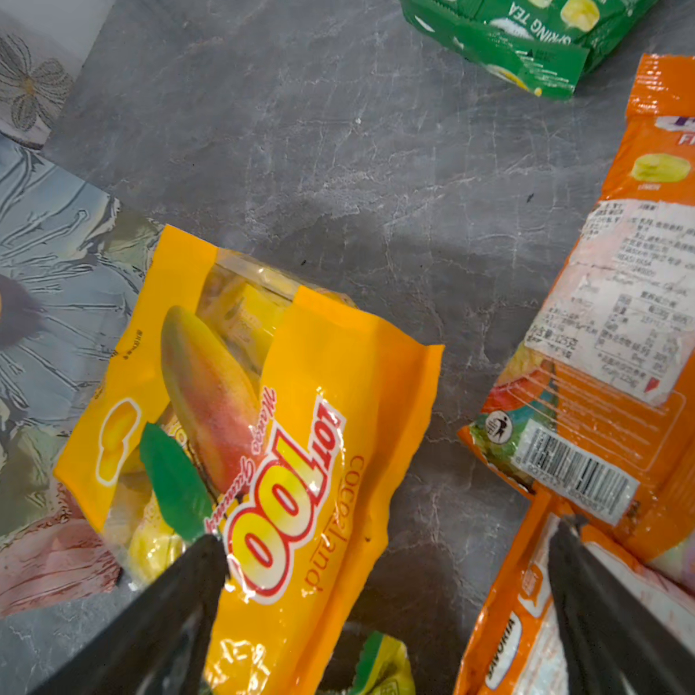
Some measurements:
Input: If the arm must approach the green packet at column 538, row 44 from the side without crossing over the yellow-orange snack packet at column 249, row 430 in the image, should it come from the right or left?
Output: right
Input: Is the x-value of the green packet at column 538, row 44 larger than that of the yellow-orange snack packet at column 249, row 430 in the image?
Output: yes
